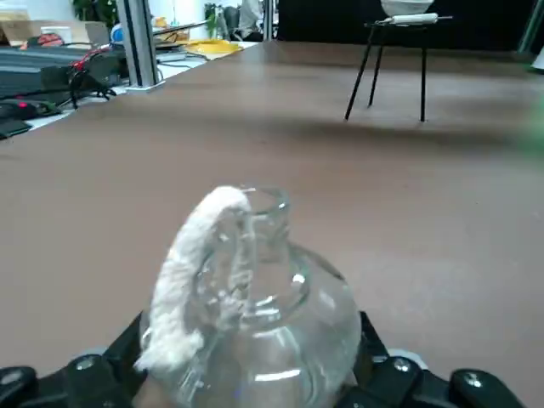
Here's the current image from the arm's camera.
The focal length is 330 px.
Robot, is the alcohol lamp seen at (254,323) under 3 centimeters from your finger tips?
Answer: no
